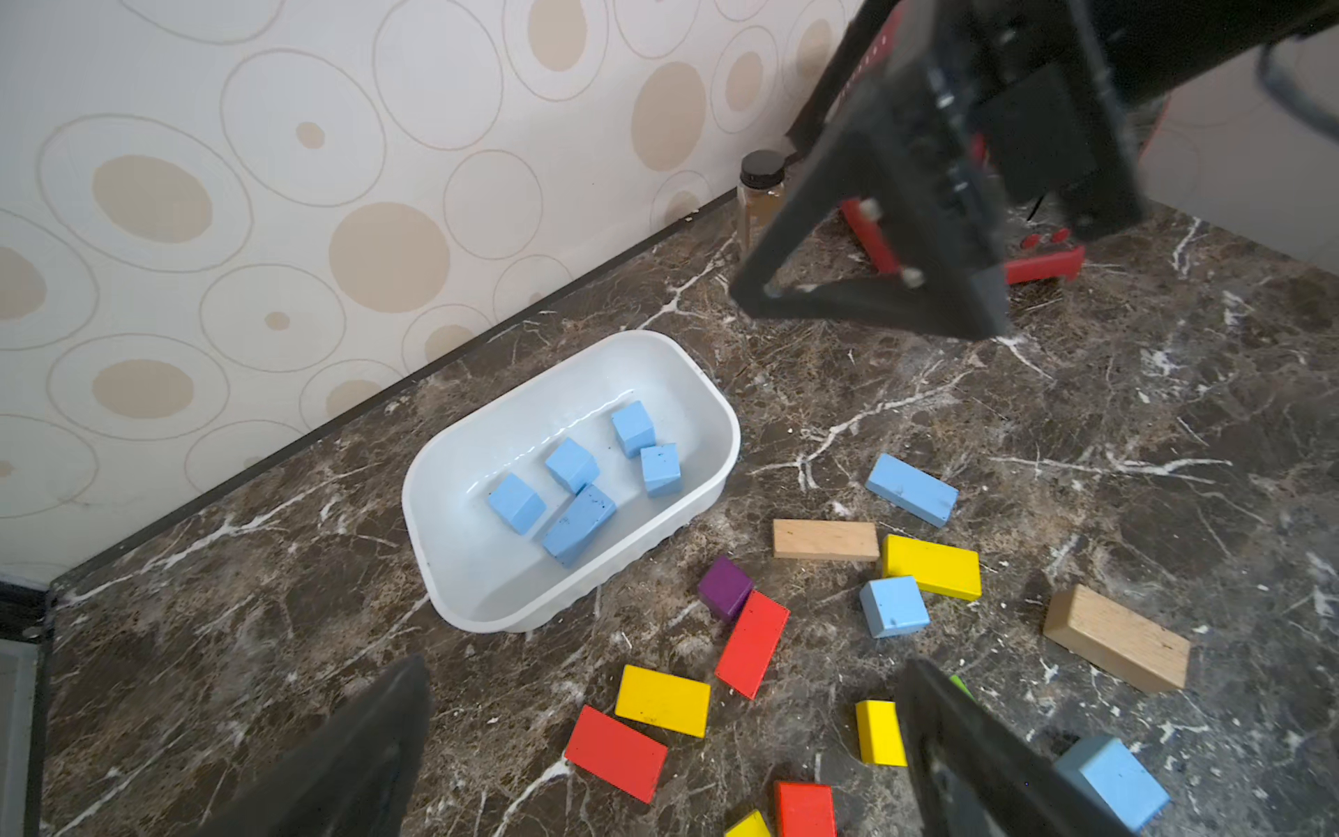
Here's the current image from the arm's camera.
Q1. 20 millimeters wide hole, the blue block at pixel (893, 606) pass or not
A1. No

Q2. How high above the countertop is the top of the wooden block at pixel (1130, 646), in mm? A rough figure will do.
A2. 30 millimeters

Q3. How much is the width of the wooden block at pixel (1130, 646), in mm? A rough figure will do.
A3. 38 millimeters

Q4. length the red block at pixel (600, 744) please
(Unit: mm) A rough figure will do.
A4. 60 millimeters

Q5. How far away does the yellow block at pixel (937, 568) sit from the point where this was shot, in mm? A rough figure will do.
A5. 332 millimeters

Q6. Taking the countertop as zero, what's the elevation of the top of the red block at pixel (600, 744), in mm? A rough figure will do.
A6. 16 millimeters

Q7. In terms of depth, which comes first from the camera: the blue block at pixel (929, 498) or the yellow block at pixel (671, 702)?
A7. The yellow block

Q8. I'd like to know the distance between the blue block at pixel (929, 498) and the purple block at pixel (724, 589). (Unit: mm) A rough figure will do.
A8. 173 millimeters

